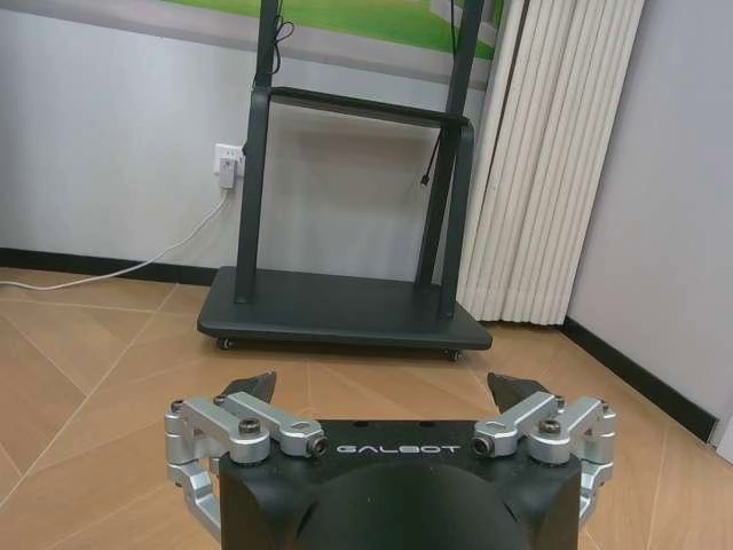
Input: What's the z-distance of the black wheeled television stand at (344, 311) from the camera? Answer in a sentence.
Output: From where the picture was taken, the black wheeled television stand at (344, 311) is about 3.7 feet away.
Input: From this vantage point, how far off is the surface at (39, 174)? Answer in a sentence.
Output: The camera's distance to the surface at (39, 174) comes out to 4.1 feet.
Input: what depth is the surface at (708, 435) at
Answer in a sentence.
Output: From the lens, the surface at (708, 435) is about 3.1 feet away.
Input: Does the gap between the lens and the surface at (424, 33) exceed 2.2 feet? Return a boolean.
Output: true
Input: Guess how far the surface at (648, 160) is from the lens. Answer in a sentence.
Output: Looking through the camera, the surface at (648, 160) is about 3.8 feet away.
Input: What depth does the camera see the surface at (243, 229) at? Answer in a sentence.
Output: From where the picture was taken, the surface at (243, 229) is about 3.5 feet away.
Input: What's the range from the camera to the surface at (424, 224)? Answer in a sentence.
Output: From where the picture was taken, the surface at (424, 224) is about 4.7 feet away.
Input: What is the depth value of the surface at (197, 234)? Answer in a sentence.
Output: From the lens, the surface at (197, 234) is about 4.4 feet away.
